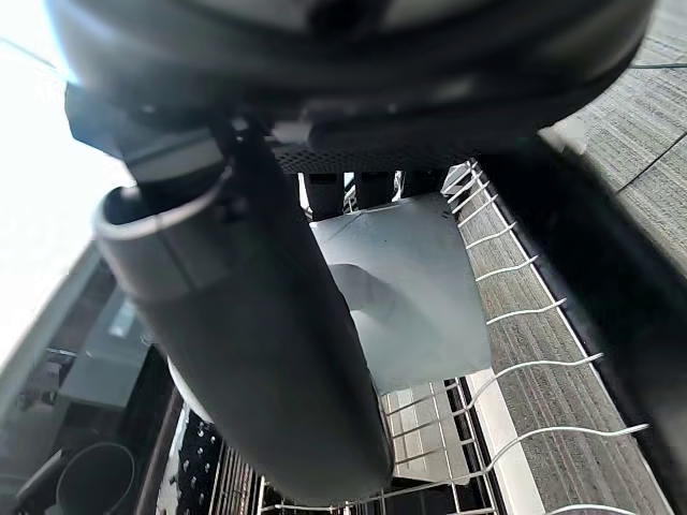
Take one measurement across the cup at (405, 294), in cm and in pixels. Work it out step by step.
True size ≈ 6.3 cm
Endpoints: (379, 208), (431, 380)
Apparent size = √((431 − 379)² + (380 − 208)²) = 180 px
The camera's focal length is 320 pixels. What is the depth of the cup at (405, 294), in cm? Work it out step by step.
Depth = focal length × true size ÷ apparent size = 320 × 6.3 ÷ 180 = 11.2 cm
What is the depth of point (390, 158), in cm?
7.9
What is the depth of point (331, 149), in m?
0.06
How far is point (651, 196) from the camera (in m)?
0.59
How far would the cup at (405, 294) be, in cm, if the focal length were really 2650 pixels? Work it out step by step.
Depth = focal length × true size ÷ apparent size = 2650 × 6.3 ÷ 180 = 92.8 cm
